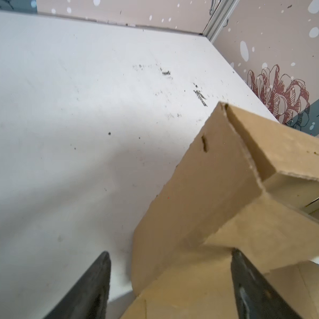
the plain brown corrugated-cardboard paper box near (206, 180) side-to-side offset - Right: 2 centimetres.
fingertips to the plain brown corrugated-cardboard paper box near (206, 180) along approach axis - 2 centimetres.
